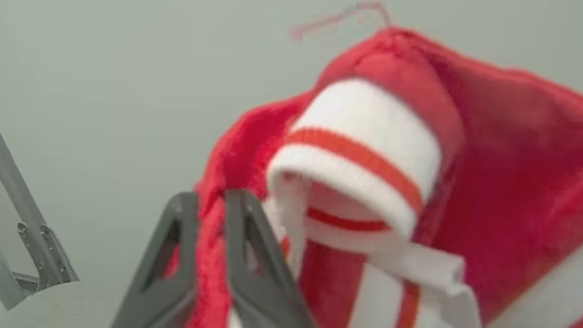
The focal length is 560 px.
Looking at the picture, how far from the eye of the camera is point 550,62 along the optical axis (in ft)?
1.981

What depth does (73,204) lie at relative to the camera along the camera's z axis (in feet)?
3.319

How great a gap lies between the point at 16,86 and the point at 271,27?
1.672 ft

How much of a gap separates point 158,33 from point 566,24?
18.86 inches

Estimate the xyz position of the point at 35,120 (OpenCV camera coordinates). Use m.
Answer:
(-0.456, -0.078, 0.937)

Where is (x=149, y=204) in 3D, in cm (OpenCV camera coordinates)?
(-24.0, 7.0, 91.8)

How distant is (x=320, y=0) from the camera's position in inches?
25.81

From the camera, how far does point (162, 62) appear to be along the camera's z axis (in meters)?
0.779

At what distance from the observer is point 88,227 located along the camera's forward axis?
1.026 meters

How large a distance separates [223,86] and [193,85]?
49mm

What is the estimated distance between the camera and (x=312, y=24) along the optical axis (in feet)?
2.209

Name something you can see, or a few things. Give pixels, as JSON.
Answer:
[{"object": "cloth", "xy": [486, 186]}]

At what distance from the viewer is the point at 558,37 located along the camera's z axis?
0.590m

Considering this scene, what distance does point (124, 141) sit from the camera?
88.1 centimetres
